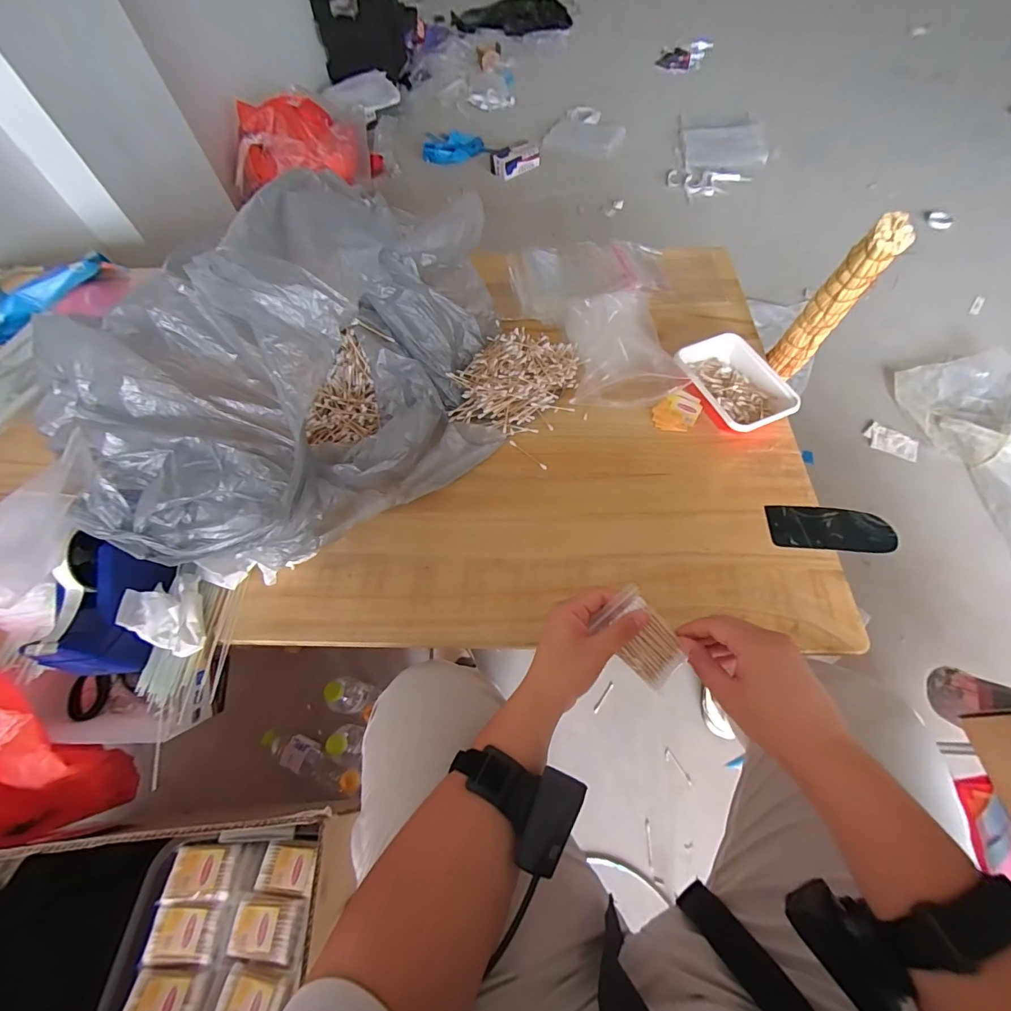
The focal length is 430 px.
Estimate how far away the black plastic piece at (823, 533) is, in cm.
57.1
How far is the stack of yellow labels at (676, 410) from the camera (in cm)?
65.2
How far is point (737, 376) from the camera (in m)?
0.641
